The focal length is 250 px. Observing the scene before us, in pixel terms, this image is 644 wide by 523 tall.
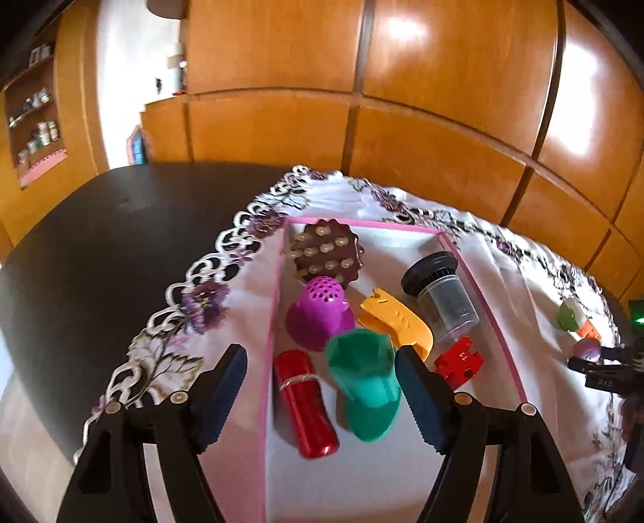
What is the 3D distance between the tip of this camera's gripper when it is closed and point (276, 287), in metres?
0.07

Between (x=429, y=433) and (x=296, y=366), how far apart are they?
3.86 inches

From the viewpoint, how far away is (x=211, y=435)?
0.210 ft

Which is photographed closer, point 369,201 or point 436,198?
point 369,201

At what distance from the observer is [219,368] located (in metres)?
0.09

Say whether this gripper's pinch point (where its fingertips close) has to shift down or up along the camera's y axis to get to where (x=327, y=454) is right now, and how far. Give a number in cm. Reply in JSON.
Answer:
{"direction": "down", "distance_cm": 6.5}

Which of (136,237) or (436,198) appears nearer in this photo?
(136,237)

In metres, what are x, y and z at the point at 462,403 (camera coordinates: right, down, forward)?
(0.048, 0.041, 0.066)

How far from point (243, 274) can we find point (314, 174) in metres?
0.27

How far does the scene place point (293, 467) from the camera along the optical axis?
12.1 cm

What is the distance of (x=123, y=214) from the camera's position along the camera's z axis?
0.32m

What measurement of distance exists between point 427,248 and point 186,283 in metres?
0.27

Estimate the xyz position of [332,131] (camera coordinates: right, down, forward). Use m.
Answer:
(0.024, -0.289, 0.417)

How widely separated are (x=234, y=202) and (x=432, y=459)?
382 millimetres

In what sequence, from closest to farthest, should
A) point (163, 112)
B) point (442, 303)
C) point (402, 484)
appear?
point (402, 484)
point (442, 303)
point (163, 112)

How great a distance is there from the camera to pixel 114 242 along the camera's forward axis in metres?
0.26

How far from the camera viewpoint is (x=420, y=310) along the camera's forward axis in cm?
21.6

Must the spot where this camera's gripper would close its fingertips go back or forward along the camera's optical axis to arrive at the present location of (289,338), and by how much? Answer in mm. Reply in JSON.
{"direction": "forward", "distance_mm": 59}

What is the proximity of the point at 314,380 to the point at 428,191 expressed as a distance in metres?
0.45

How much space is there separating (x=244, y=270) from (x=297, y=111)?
0.36m

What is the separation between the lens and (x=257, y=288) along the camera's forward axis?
0.741ft

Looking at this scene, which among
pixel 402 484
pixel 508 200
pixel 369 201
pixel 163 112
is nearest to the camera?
pixel 402 484

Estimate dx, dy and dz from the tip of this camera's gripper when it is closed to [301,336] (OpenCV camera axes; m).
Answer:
(-0.014, 0.008, 0.058)

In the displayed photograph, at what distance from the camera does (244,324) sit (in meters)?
0.20

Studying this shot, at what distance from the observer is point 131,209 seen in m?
0.33

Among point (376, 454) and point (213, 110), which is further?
point (213, 110)

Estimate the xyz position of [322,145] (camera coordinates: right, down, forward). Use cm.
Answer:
(0.5, -27.1, 44.1)
